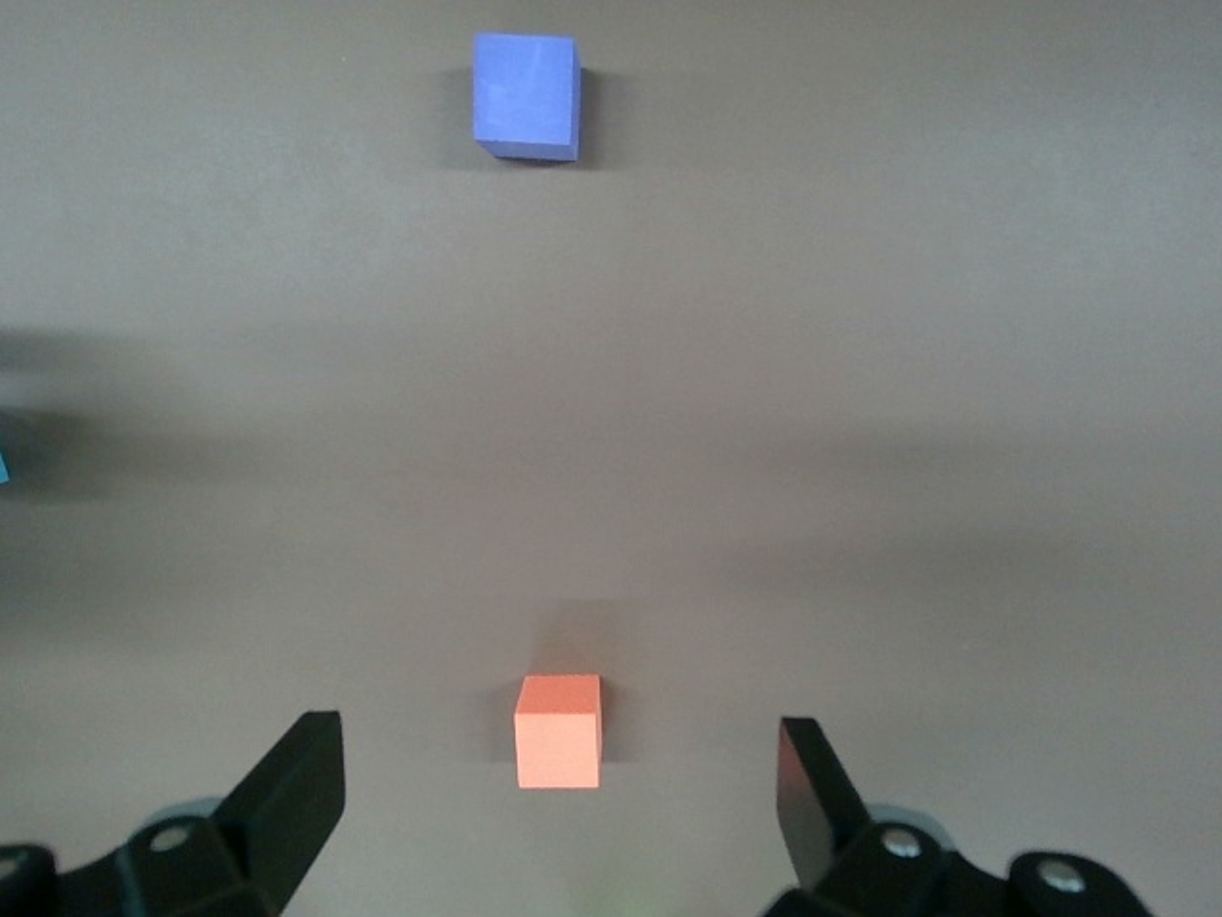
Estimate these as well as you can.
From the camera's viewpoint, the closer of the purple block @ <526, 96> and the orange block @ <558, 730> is the purple block.
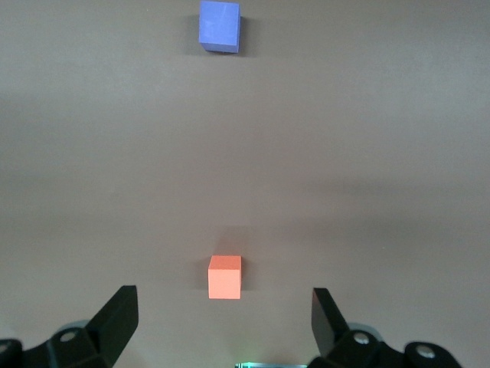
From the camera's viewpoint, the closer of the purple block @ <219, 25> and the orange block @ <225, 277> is the purple block.
